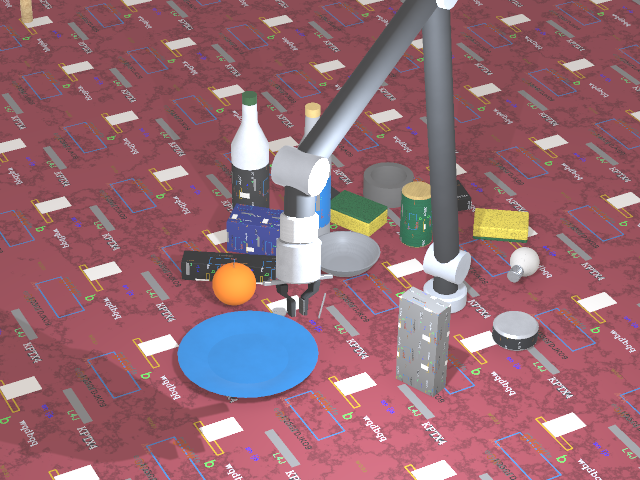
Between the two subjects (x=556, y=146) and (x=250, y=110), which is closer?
(x=250, y=110)

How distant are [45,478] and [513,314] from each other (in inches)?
36.43

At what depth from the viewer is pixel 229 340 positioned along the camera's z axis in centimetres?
311.5

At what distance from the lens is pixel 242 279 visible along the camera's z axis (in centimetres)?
316.9

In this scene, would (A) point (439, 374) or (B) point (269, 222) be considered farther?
(B) point (269, 222)

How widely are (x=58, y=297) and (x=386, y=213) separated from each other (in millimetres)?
694

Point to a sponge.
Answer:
(357,213)

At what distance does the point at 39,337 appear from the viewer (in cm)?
312.2

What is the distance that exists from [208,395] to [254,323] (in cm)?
21.4

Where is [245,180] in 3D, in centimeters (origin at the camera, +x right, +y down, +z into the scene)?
(-14.9, -11.9, 334.9)

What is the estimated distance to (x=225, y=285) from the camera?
10.386 feet

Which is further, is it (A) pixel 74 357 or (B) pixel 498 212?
(B) pixel 498 212

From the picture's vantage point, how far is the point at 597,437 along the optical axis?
9.539 ft

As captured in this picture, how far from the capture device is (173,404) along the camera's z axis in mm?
2967

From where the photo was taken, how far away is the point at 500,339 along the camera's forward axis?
122.15 inches

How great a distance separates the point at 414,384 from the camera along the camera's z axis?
118.42 inches

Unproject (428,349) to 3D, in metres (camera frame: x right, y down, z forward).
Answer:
(0.191, 0.192, 2.943)

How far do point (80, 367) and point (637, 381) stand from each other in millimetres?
1012
